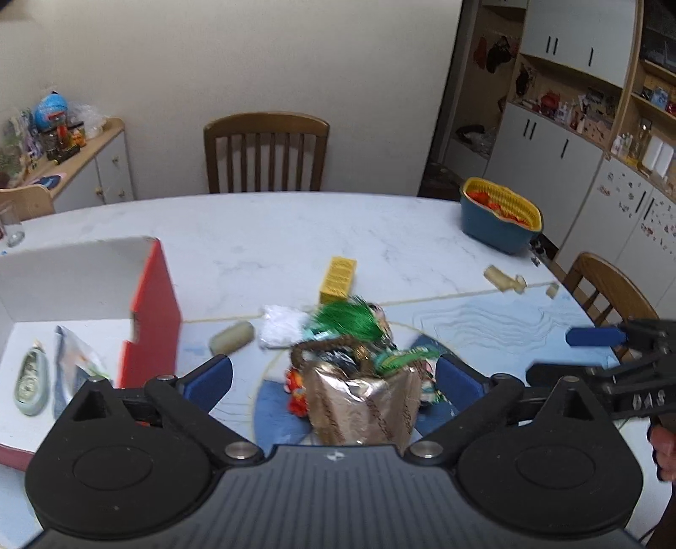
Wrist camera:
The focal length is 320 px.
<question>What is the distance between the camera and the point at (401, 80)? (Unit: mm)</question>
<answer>1068 mm</answer>
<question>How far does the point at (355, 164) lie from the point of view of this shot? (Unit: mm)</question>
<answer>1287 mm</answer>
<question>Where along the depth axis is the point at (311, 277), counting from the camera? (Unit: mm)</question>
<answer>415 mm</answer>
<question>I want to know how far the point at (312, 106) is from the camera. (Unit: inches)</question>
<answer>42.1 in</answer>
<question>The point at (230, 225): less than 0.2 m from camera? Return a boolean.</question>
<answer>false</answer>
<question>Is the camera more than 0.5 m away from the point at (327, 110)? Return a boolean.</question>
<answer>true</answer>
